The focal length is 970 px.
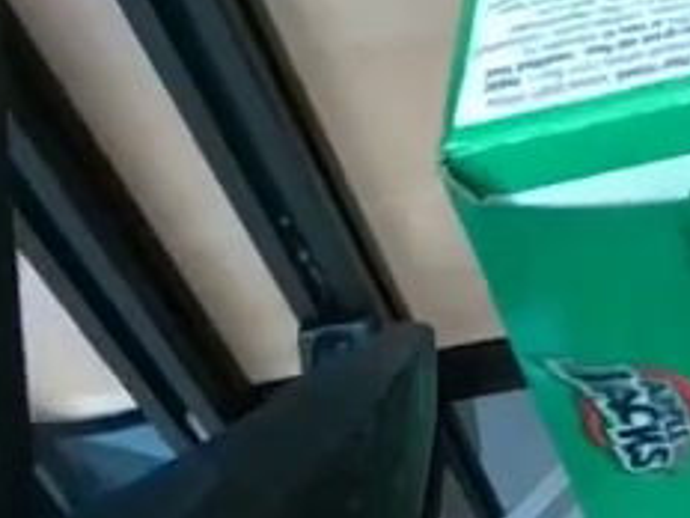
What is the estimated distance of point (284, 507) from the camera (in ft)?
0.225

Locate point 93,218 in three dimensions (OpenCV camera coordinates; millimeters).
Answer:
(-60, -10, 260)

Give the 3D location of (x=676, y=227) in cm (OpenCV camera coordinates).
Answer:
(3.2, -0.3, 9.1)

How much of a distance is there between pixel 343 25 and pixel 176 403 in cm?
12.9

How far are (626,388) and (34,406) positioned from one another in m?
0.254

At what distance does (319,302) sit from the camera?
26.9 centimetres

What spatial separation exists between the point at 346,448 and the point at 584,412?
4.1 cm

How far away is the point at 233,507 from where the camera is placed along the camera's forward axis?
69mm

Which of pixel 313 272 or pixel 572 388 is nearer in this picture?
pixel 572 388

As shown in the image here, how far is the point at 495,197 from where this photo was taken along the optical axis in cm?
9.6

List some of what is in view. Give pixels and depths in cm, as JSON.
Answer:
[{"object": "tilted green box", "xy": [658, 197], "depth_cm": 8.9}]

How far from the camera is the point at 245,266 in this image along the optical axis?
274mm

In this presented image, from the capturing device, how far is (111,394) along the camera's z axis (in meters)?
0.318

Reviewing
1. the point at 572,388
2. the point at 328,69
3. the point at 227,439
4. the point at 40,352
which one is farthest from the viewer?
the point at 40,352

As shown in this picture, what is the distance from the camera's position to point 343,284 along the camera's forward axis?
261mm

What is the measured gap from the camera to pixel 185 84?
0.230 meters

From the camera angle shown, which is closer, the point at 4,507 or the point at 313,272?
the point at 4,507
